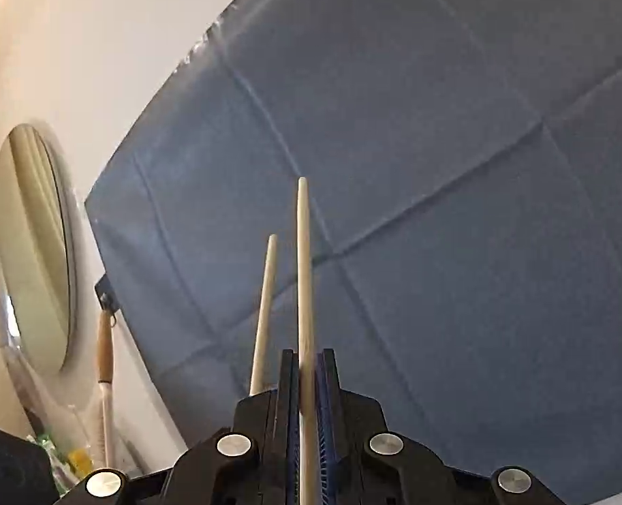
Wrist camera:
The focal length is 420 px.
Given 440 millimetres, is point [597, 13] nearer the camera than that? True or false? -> true
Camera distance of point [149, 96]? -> 493 millimetres
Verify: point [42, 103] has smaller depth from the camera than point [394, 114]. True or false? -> false
